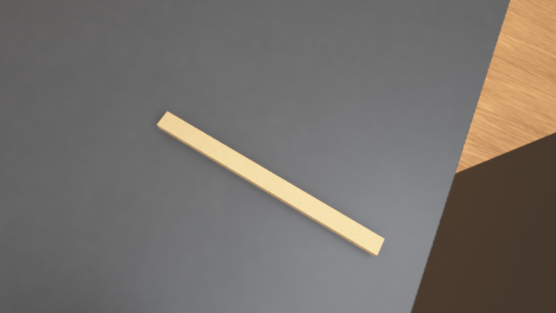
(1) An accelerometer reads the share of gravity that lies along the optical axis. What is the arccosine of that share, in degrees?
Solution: 19
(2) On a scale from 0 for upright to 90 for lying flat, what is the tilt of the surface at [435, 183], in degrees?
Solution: 90
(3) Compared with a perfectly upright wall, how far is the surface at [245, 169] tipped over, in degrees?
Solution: 90
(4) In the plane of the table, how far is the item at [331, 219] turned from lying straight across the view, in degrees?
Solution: 30
